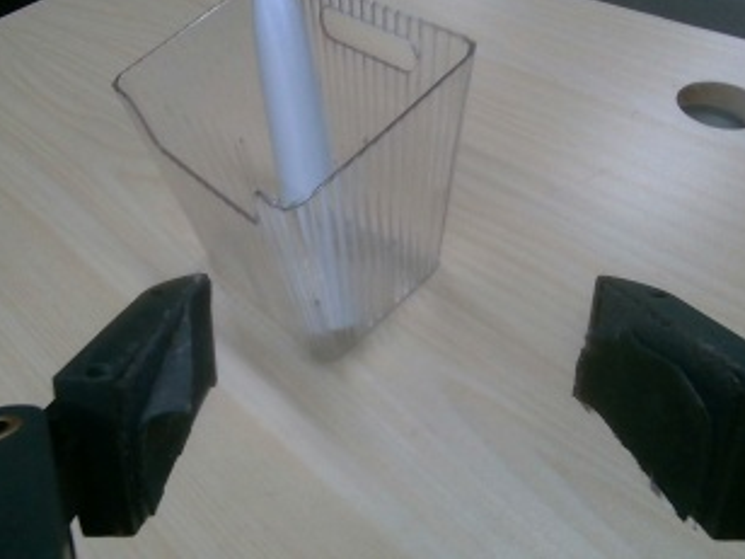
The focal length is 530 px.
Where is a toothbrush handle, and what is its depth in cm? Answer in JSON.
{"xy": [291, 102], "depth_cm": 21.4}
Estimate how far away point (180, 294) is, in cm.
8.7
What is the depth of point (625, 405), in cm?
8.5
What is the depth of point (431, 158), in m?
0.19
